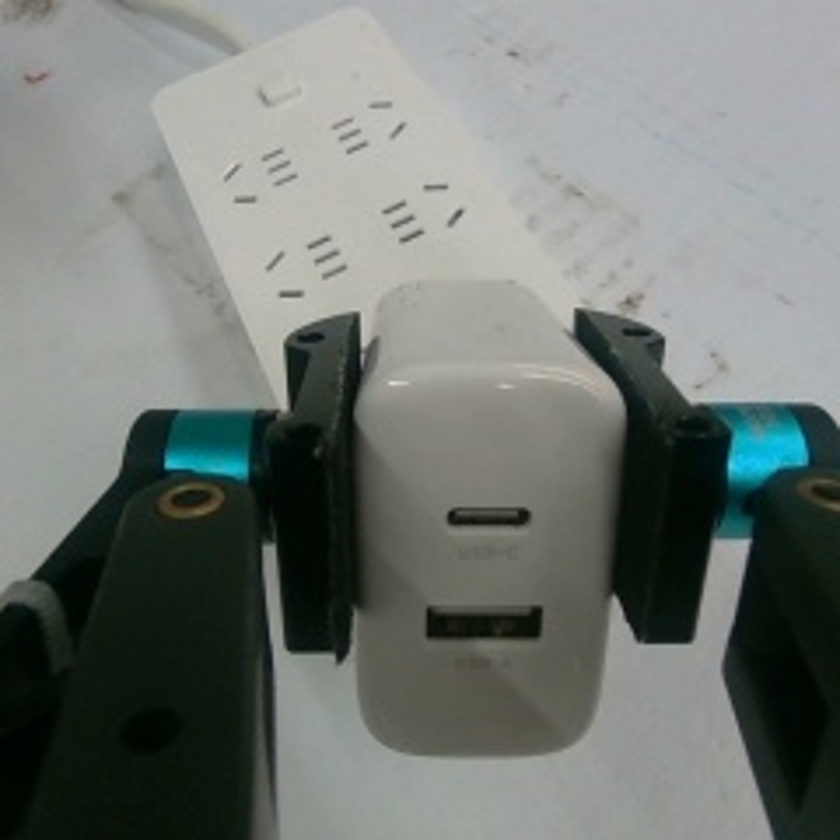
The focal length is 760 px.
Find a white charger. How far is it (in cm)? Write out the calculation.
Location: (491, 414)
Edge pixels: (358, 518), (614, 518)
Span in the image = 614 - 358 = 256 px
Physical span ≈ 3.1 cm
Distance from the camera = focal length · physical span / span in the image = 760 · 3.1 / 256 = 9.2 cm
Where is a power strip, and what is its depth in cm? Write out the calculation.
Location: (348, 201)
Edge pixels: (218, 268), (475, 156)
Span in the image = √((475 - 218)² + (268 - 156)²) = 280 px
Physical span ≈ 8.6 cm
Distance from the camera = focal length · physical span / span in the image = 760 · 8.6 / 280 = 23.3 cm
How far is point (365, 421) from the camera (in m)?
0.089
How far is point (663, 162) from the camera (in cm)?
26.0
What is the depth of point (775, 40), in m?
0.276
